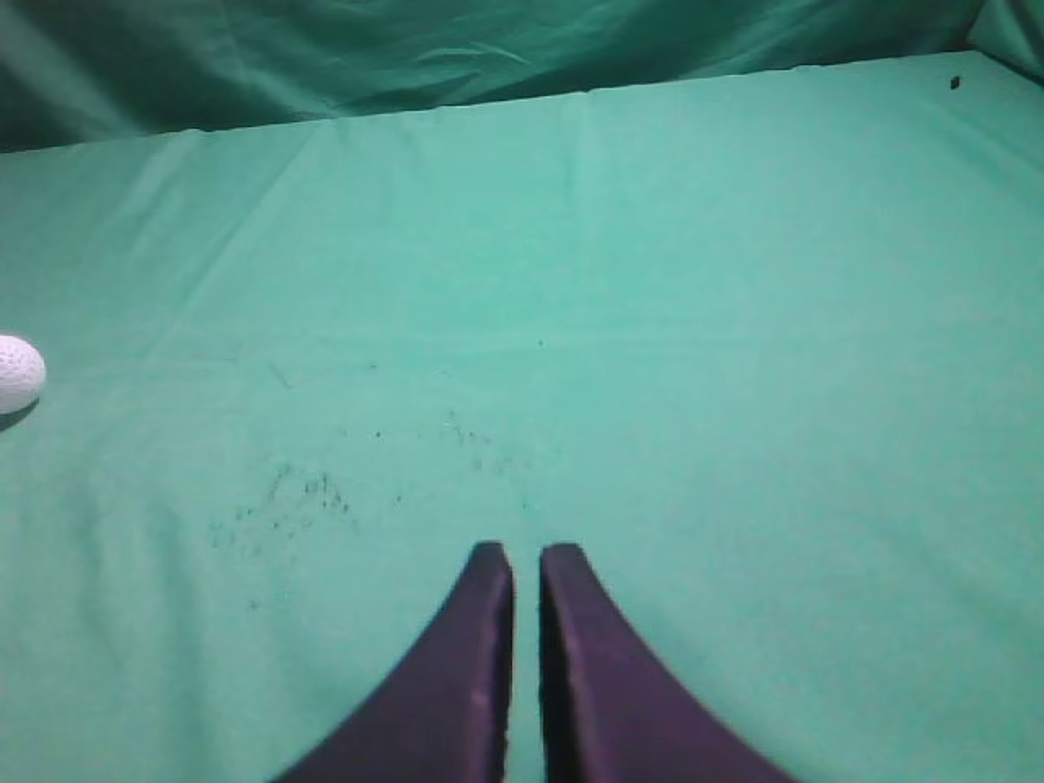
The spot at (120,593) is 0.000m above the work surface.
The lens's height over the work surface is 0.231m.
